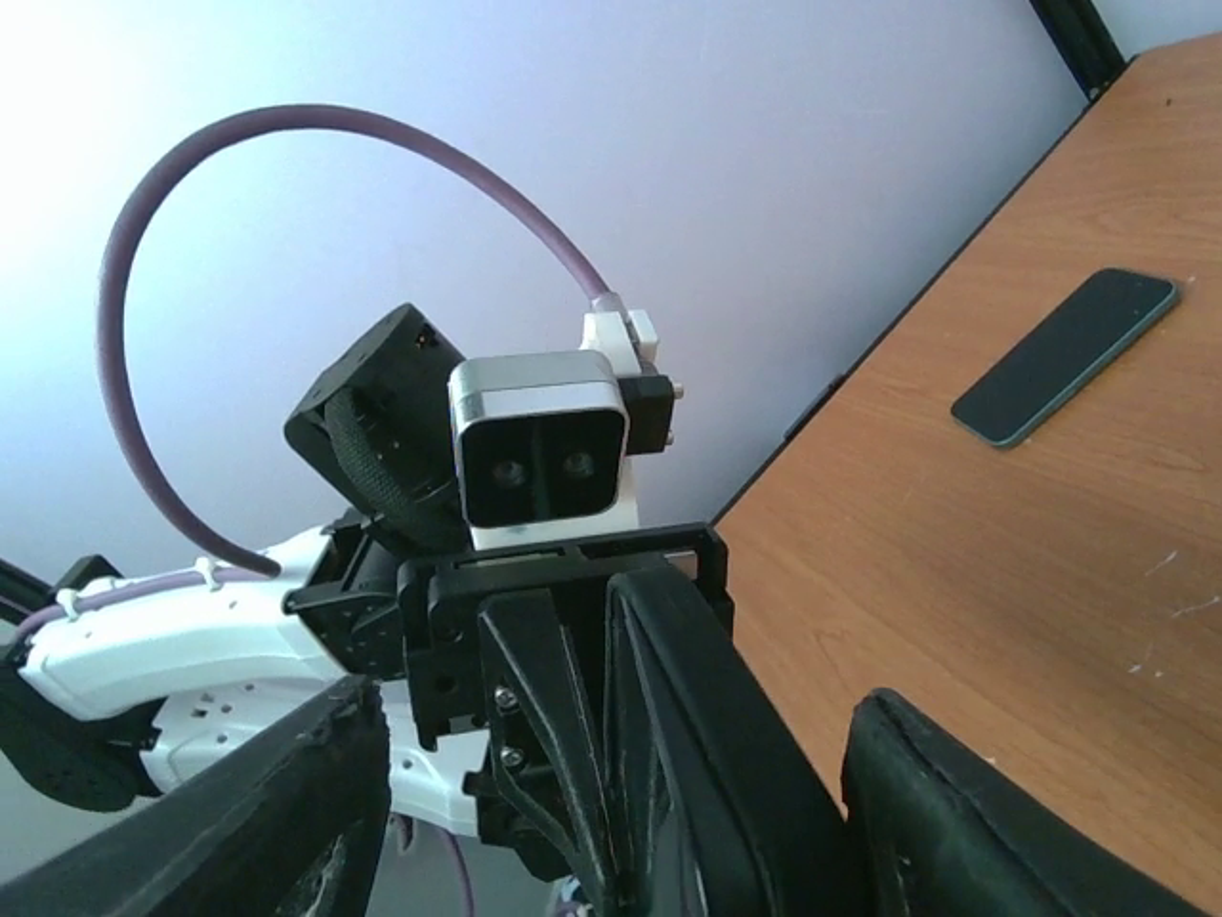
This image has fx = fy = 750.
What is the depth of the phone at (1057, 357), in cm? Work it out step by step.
True span: about 14.8 cm
Endpoints: (975, 432), (1148, 276)
Apparent span = sqrt((1148 - 975)^2 + (432 - 276)^2) = 233 px
Depth = focal length * true span / apparent span = 750 * 14.8 / 233 = 47.6 cm
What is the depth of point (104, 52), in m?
0.532
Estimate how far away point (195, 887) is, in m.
0.057
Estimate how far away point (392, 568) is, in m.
0.318
